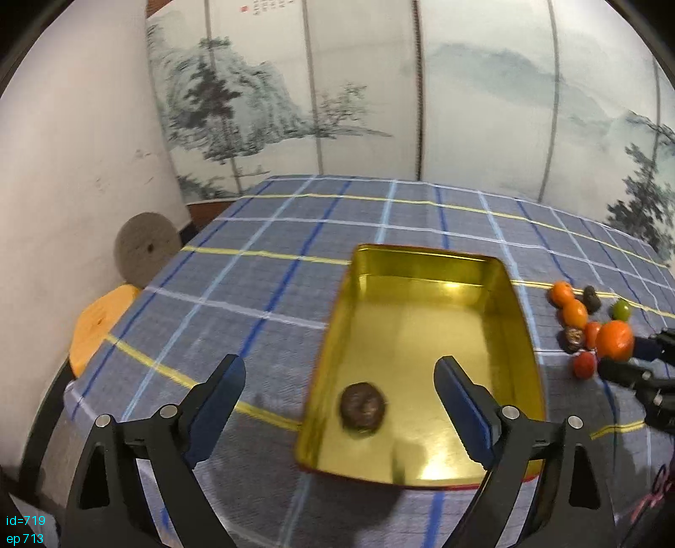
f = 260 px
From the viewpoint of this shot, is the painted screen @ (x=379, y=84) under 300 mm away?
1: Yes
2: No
2
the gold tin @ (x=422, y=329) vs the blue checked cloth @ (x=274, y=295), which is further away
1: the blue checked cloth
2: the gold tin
1
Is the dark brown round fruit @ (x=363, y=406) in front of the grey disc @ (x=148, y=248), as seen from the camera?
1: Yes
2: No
1
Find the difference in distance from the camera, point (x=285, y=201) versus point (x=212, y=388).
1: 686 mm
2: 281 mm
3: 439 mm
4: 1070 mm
3
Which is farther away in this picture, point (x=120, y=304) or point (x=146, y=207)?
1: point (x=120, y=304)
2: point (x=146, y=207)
2
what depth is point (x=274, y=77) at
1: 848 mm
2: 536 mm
1
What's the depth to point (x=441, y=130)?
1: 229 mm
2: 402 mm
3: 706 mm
3
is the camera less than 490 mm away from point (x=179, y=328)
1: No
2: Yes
2
